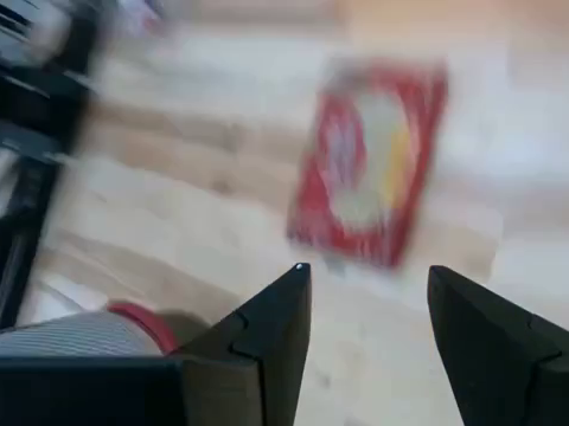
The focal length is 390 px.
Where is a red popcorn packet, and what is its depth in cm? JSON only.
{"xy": [383, 98], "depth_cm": 32.3}
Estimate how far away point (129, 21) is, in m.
0.52
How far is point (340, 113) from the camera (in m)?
0.34
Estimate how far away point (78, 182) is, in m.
0.51
